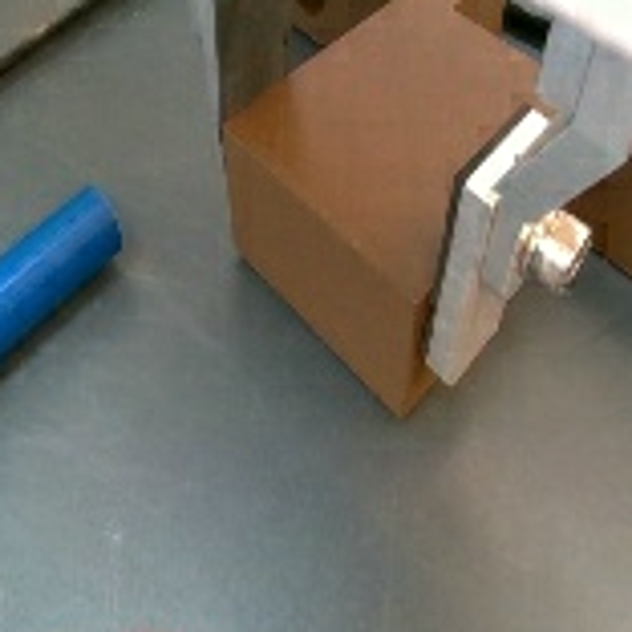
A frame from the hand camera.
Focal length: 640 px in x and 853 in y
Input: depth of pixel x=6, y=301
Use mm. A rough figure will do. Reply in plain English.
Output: Somewhere near 146 mm.
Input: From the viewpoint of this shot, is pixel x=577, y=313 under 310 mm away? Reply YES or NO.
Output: YES.
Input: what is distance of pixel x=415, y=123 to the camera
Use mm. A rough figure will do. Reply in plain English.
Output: 166 mm from the camera.
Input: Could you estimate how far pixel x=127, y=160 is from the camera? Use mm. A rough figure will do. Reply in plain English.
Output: 195 mm.
